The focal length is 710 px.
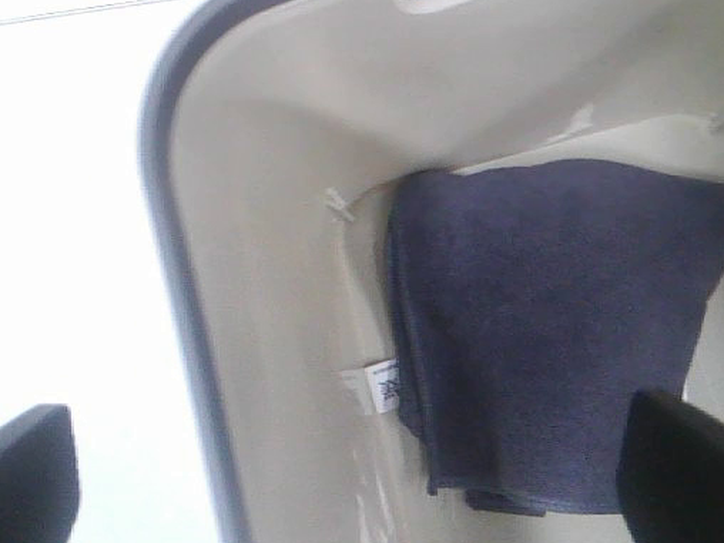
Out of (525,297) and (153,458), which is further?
(153,458)

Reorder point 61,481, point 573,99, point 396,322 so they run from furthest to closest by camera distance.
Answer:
point 396,322 → point 573,99 → point 61,481

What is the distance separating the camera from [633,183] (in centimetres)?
34.6

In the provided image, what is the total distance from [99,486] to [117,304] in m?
0.100

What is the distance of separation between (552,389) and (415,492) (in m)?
0.089

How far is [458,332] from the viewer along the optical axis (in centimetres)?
34.5

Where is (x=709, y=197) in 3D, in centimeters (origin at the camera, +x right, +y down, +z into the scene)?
(16.5, -3.5, 34.7)

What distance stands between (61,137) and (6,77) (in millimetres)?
48

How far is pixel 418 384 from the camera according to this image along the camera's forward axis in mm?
351

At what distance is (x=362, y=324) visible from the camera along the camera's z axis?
368 millimetres

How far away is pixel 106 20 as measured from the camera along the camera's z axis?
394 mm

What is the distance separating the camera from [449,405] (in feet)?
1.129

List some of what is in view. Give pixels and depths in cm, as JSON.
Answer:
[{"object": "folded dark blue-grey towel", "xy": [556, 325], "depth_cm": 33.7}]

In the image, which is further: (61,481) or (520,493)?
(520,493)

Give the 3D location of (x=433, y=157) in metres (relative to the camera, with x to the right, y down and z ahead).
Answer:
(0.035, -0.055, 0.345)

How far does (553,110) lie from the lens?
1.070 feet

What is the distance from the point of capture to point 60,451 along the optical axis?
0.371ft

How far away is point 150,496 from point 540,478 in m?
0.205
